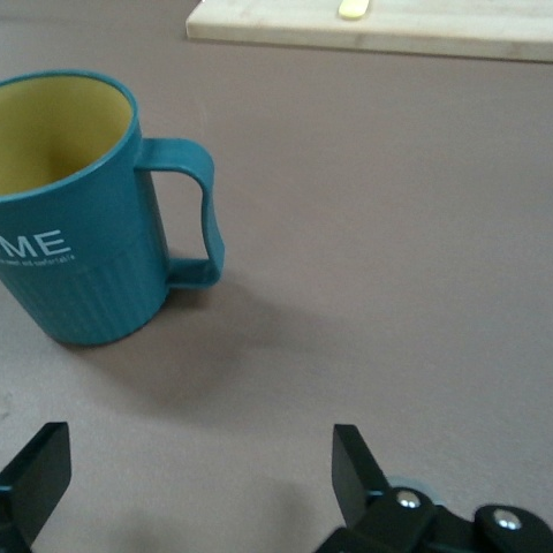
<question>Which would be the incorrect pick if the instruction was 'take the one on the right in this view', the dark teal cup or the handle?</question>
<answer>the dark teal cup</answer>
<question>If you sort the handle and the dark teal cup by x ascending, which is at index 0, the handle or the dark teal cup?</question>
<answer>the dark teal cup</answer>
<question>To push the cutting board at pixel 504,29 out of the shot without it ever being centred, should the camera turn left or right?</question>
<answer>left</answer>
